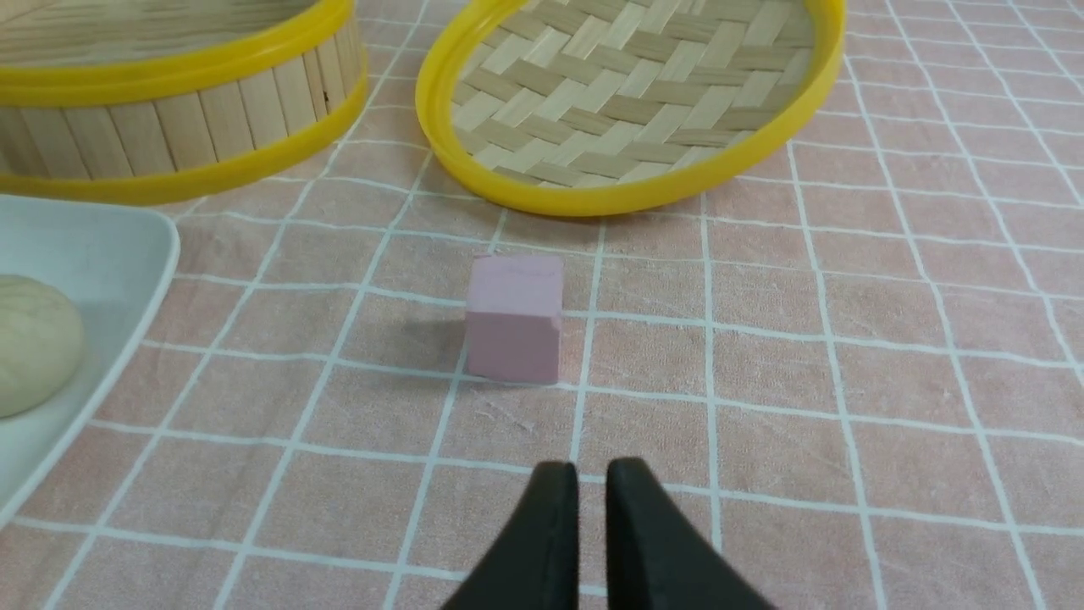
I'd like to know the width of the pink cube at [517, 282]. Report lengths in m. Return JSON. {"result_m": 0.034}
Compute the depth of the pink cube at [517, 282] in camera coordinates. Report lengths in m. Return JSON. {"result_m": 0.282}
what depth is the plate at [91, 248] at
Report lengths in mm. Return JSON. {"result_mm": 326}
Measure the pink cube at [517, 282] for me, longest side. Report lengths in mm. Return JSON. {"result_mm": 48}
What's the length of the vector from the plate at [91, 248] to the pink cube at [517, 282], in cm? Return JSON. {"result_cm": 18.8}
